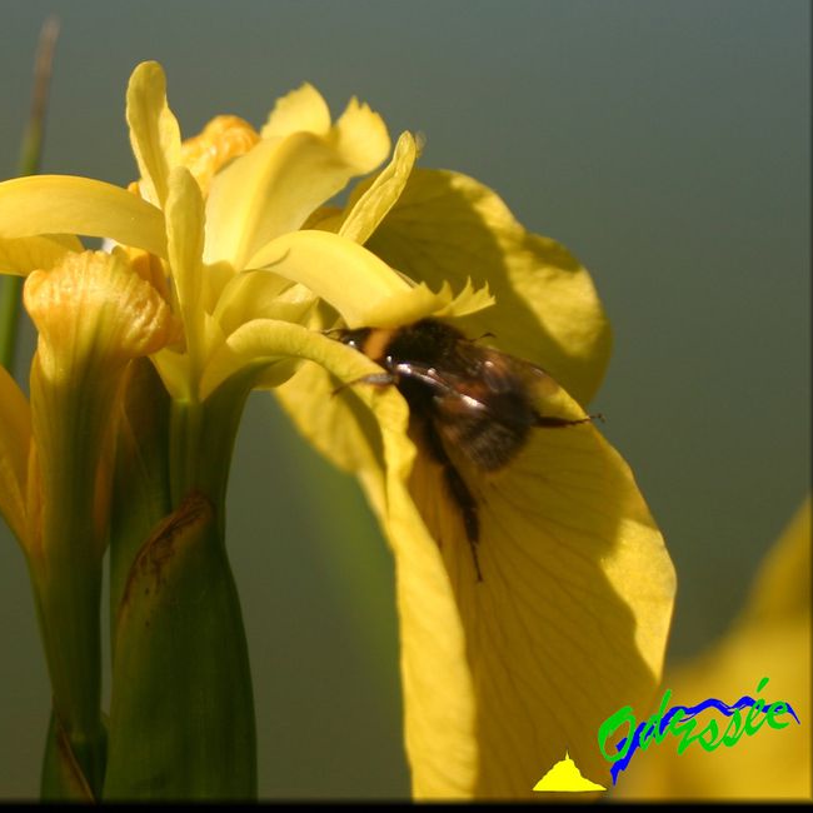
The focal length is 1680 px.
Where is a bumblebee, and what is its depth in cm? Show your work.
Pixel: (458, 400)
Edges: (369, 327), (509, 459)
Span in the image = sqrt((509 - 369)**2 + (459 - 327)**2) = 192 px
Real span ~ 1.7 cm
Depth = focal length * real span / span in the image = 1680 * 1.7 / 192 = 14.9 cm
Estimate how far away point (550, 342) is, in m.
0.183
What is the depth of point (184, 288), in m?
0.153
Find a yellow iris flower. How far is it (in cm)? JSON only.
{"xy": [210, 338], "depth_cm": 15.4}
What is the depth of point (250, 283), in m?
0.156
